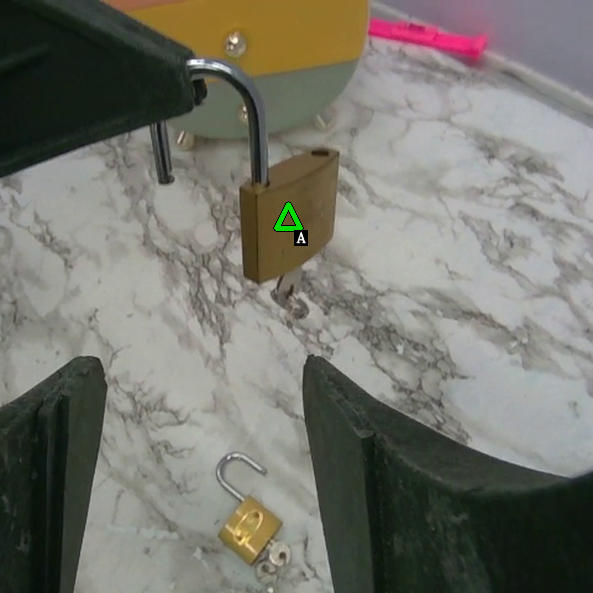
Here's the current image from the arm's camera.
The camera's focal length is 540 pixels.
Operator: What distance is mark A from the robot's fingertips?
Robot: 0.051 m
